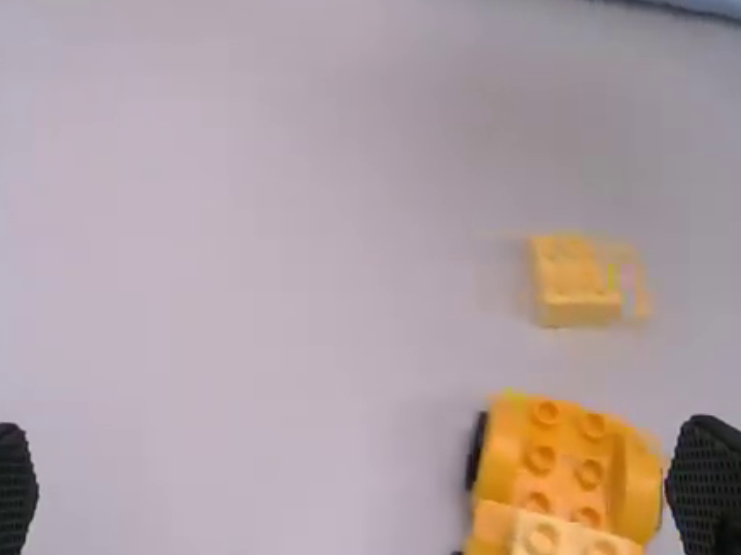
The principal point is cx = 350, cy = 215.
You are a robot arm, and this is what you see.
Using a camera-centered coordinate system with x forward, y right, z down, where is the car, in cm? (21.9, 6.3, 7.9)
